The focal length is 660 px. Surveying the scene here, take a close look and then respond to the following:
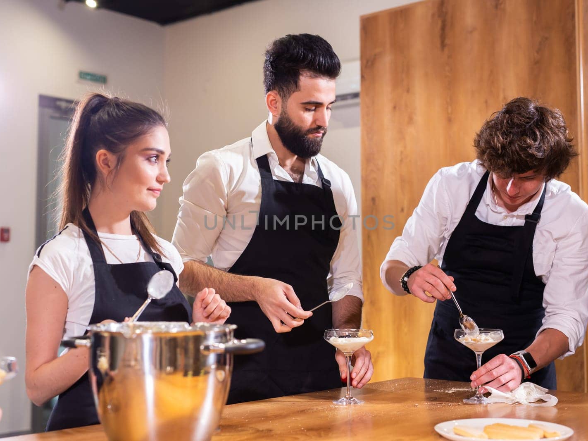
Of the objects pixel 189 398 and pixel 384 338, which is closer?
pixel 189 398

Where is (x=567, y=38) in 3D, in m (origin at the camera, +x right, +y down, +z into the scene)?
(1.25, -0.83, 3.03)

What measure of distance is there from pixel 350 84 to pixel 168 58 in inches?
83.2

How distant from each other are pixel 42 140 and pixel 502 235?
3859mm

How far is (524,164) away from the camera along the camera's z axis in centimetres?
214

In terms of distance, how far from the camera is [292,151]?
8.04ft

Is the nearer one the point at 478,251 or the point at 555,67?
the point at 478,251

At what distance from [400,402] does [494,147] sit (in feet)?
3.03

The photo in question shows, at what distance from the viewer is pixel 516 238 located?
2.35m

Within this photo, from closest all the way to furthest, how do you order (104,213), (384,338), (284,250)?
1. (104,213)
2. (284,250)
3. (384,338)

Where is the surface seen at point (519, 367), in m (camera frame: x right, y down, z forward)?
(0.65, 0.43, 1.91)

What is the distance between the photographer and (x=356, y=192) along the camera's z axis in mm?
4599

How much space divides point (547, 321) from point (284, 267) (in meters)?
0.90

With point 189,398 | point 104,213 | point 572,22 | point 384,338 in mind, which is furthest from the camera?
point 384,338

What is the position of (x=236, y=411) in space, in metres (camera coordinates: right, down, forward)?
(-0.14, 0.47, 1.62)

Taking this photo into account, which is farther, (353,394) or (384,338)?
(384,338)

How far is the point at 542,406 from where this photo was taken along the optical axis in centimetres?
168

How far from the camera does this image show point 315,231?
7.96 ft

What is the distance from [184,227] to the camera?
7.74 feet

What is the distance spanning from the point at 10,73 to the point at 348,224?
3.50 meters

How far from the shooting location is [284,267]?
2.36 meters

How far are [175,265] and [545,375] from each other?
134cm

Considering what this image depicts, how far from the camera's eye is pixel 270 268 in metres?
2.35
